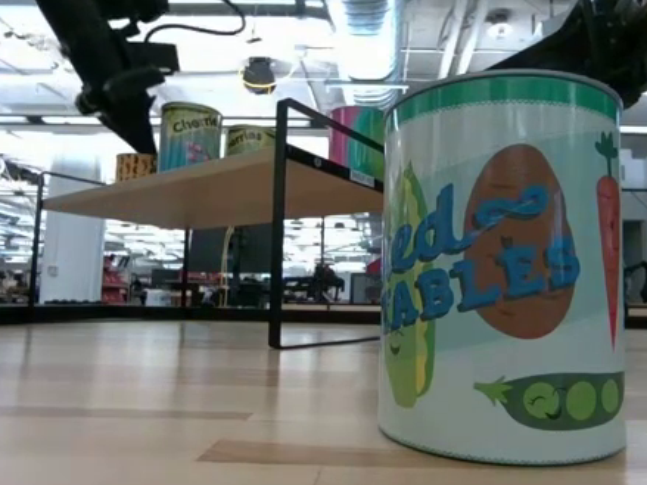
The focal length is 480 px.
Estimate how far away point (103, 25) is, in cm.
52.8
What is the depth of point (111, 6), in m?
0.549
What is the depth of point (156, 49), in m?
0.564
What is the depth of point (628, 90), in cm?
31.2
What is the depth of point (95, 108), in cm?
62.7
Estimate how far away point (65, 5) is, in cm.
50.2
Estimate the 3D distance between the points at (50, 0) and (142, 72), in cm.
12.2
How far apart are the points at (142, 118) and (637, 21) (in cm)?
52.3
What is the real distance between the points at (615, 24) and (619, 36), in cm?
0.7
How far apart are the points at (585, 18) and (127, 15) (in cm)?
52.2
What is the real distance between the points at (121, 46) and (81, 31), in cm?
4.0
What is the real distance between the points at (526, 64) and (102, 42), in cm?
46.7
